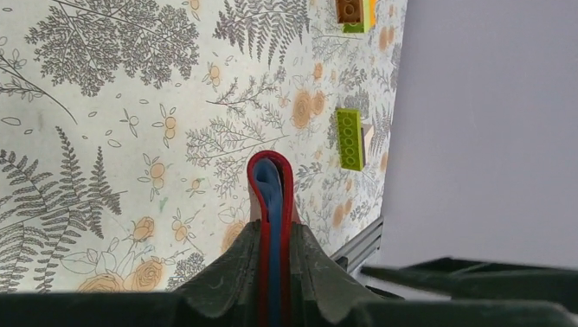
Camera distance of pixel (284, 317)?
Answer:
0.107 m
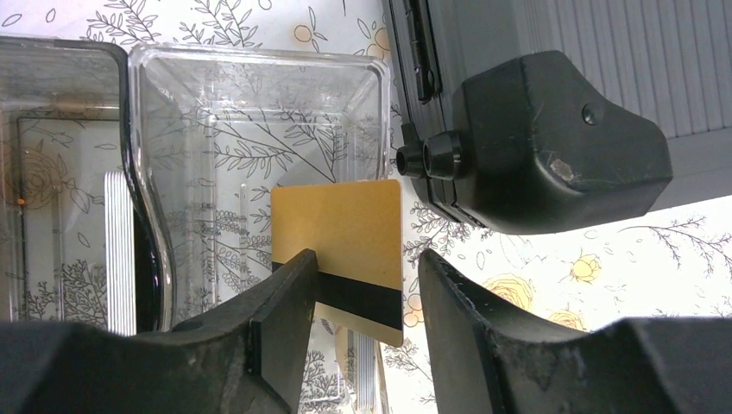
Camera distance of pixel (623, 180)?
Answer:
0.099 m
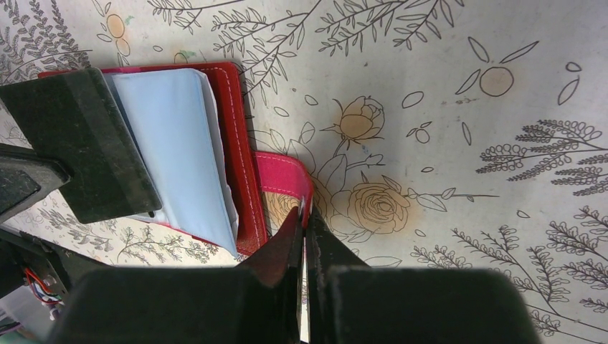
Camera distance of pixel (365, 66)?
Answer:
0.111 m
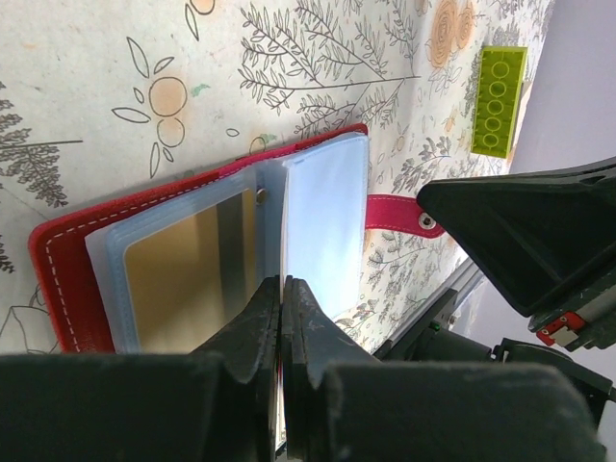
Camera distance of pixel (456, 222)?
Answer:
0.209 m
